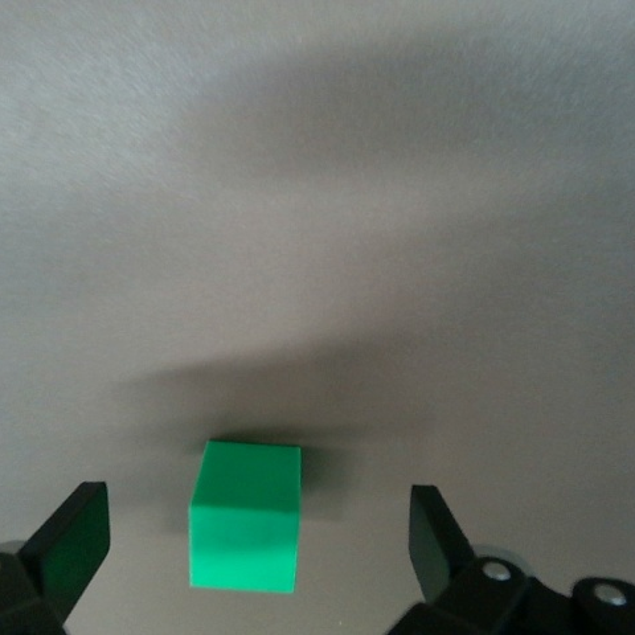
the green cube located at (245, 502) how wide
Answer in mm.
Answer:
I'd estimate 32 millimetres.
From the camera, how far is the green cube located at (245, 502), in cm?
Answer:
The green cube located at (245, 502) sits about 15.3 centimetres away.
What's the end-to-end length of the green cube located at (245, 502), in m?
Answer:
Best guess, 0.045 metres.
